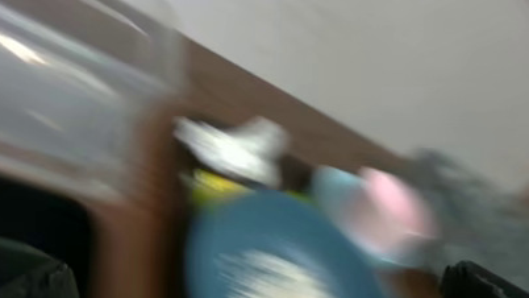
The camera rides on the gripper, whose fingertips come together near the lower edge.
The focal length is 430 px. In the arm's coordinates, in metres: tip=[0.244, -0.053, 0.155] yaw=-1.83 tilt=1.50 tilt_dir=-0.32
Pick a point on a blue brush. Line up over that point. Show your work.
Blue brush: pixel (282, 290)
Where the gripper would land: below the picture
Gap right in the picture ≈ 0.149 m
Gap up in the picture ≈ 0.168 m
Picture right, in the arm's axes = (cos(yaw), sin(yaw)) = (cos(-1.83), sin(-1.83)) = (-0.256, -0.967)
Picture up, in the arm's axes = (-sin(yaw), cos(yaw)) = (0.967, -0.256)
Move = gap right · picture right + gap up · picture up = 0.149 · (-0.256, -0.967) + 0.168 · (0.967, -0.256) = (0.124, -0.187) m
Target = tip + move = (0.244, -0.053) + (0.124, -0.187) = (0.368, -0.240) m
Length of the move = √(0.124² + (-0.187)²) = 0.224 m
Lined up before the move (within 0.02 m)? 0.224 ≥ 0.02, so no
